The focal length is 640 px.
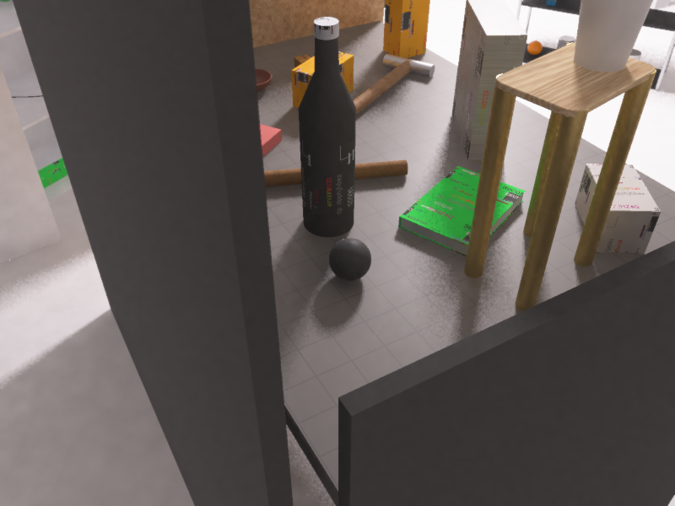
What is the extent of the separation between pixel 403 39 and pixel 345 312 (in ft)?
2.635

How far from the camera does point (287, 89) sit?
4.289ft

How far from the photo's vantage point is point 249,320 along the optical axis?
36.6 centimetres

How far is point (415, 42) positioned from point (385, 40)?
0.235ft

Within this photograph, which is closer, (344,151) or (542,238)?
(542,238)

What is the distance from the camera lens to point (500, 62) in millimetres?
985

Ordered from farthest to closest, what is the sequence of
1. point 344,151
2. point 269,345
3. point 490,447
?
point 344,151
point 490,447
point 269,345

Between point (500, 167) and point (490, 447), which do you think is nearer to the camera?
point (490, 447)

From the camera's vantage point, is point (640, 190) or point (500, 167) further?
point (640, 190)

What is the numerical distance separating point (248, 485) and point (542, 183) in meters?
0.564

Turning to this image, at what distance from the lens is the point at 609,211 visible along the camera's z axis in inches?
32.77

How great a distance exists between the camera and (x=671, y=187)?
7.061 ft

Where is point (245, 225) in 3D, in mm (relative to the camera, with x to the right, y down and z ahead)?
(-46, -14, 326)

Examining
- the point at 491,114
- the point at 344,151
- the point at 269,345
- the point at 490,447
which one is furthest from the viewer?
the point at 344,151

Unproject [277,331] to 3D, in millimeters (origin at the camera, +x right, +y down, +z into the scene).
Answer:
(-36, 47, 384)

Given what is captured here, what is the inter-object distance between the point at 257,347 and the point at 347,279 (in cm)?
46.5

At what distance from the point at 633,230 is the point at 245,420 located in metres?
0.648

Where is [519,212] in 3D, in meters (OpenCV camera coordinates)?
(0.278, -0.061, 0.980)

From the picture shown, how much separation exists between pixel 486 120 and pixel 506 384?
22.74 inches

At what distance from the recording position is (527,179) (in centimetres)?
105.2

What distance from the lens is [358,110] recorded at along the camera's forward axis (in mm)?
1207

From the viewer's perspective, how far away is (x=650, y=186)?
103.5 cm

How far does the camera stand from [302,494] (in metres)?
1.301
